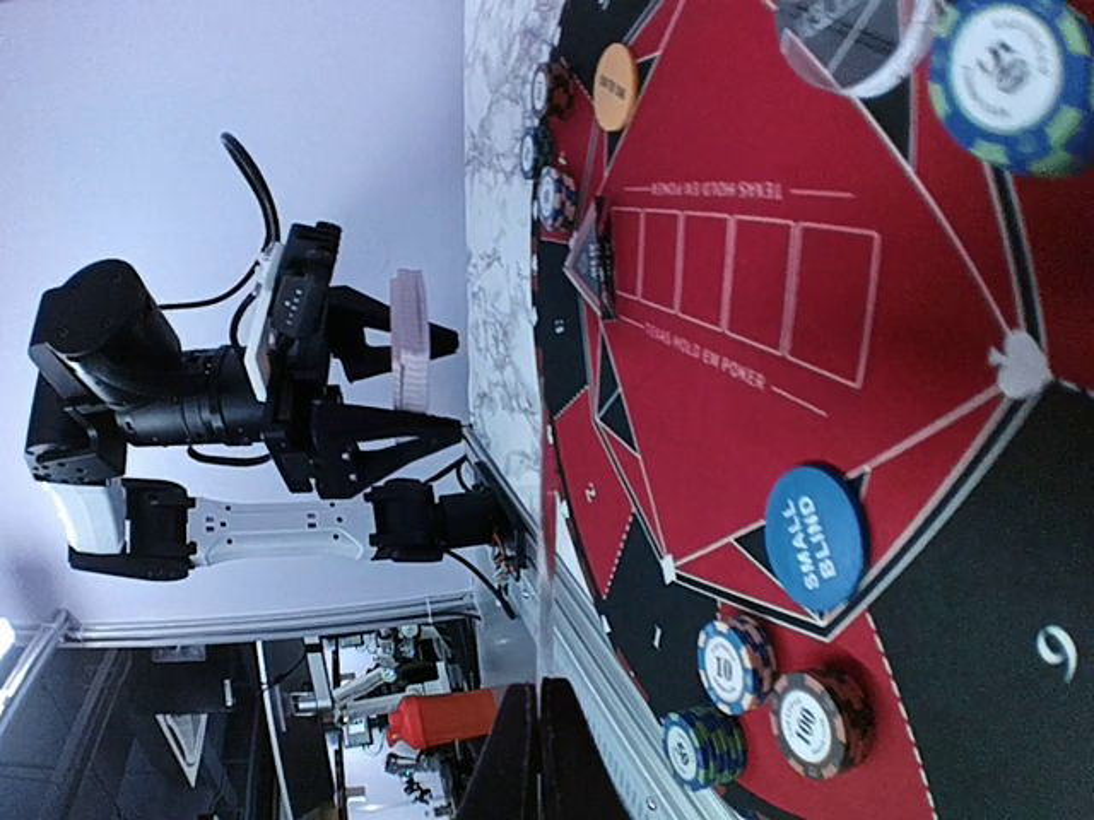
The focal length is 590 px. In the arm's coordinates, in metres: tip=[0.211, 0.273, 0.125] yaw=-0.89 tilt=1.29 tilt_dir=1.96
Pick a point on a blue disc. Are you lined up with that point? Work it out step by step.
Blue disc: pixel (814, 533)
Where the gripper would land, going straight down: (945, 576)
Error right in the picture ≈ -0.050 m
Error up in the picture ≈ -0.005 m (measured parallel to the ground, though from here the point appears above the landing spot)
Picture right, in the arm's axes = (cos(yaw), sin(yaw)) = (cos(-0.89), sin(-0.89)) = (0.629, -0.777)
Picture up, in the arm's axes = (-sin(yaw), cos(yaw)) = (0.777, 0.629)
Move = error right * picture right + error up * picture up = -0.050 * (0.629, -0.777) + (-0.005) * (0.777, 0.629) = (-0.035, 0.036) m
New position = tip + move = (0.211, 0.273) + (-0.035, 0.036) = (0.176, 0.309) m
Length of the move = sqrt((-0.035)^2 + 0.036^2) = 0.050 m
Lined up (within 0.02 m)? 0.050 >= 0.02, so no
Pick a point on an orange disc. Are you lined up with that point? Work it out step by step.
Orange disc: pixel (617, 69)
Where the gripper would land, going straight down: (945, 576)
Error right in the picture ≈ -0.189 m
Error up in the picture ≈ 0.192 m
Picture right, in the arm's axes = (cos(yaw), sin(yaw)) = (cos(-0.89), sin(-0.89)) = (0.629, -0.777)
Picture up, in the arm's axes = (-sin(yaw), cos(yaw)) = (0.777, 0.629)
Move = error right * picture right + error up * picture up = -0.189 * (0.629, -0.777) + 0.192 * (0.777, 0.629) = (0.030, 0.268) m
New position = tip + move = (0.211, 0.273) + (0.030, 0.268) = (0.241, 0.541) m
Length of the move = sqrt(0.030^2 + 0.268^2) = 0.270 m
Lined up (within 0.02 m)? 0.270 >= 0.02, so no
